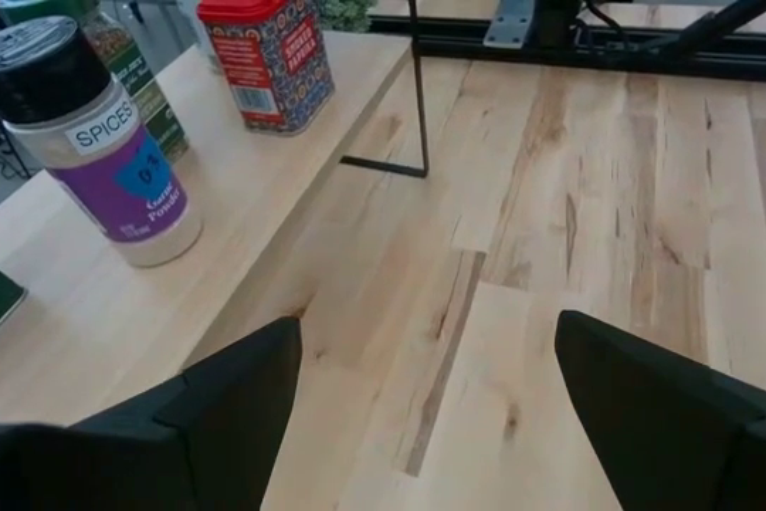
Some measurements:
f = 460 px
<question>Figure out whether the green-lidded jar seen at <108, 36> lies left or right of the hand. Reply in plain English.</question>
<answer>Left for the green-lidded jar seen at <108, 36>.</answer>
<question>Compute the up-down displacement of the green-lidded jar seen at <108, 36> from the gripper's pointing axis in the gripper's own frame. (Unit: centimeters) Reply in plain English.</question>
<answer>Target offset 8.5cm up.</answer>
<question>How deep is the green-lidded jar seen at <108, 36> relative to the fingertips, in the gripper's pointing direction (centimeters)? Reply in plain English.</question>
<answer>The green-lidded jar seen at <108, 36> is 17.1cm ahead.</answer>
